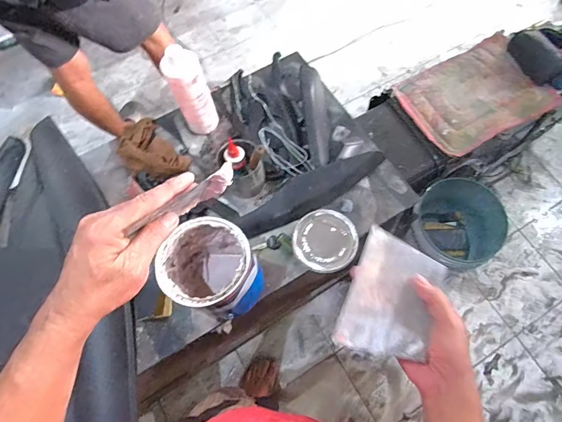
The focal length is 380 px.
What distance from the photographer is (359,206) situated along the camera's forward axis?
965mm

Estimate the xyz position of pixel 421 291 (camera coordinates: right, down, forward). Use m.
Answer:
(0.161, 0.092, 0.423)

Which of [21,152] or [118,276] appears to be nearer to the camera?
[118,276]

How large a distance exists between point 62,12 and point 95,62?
47.57 inches

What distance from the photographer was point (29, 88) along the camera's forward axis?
216.4cm

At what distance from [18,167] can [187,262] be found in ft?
1.952

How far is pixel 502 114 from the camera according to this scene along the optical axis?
4.544 feet

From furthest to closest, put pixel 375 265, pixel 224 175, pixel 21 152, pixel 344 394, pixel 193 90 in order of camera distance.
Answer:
pixel 344 394 → pixel 21 152 → pixel 193 90 → pixel 375 265 → pixel 224 175

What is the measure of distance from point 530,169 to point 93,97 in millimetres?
2023

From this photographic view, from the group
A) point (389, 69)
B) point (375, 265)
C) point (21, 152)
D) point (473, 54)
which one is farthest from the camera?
point (389, 69)

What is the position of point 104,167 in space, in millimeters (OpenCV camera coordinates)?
(-464, -115, 1063)

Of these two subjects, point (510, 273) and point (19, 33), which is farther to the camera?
point (510, 273)

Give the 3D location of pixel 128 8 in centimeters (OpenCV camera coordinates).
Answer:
(-48.9, -65.8, 129.6)

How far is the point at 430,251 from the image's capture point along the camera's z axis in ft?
4.377

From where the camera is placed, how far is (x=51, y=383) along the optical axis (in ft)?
1.129

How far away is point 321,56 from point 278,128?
4.544ft

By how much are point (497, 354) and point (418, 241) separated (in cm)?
60.7

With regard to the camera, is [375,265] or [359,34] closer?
[375,265]

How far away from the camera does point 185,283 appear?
2.668ft

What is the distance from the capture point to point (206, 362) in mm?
1353

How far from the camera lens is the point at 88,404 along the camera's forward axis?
0.839 metres

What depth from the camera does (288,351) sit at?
4.770 feet

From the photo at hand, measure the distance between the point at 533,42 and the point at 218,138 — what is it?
1422 mm
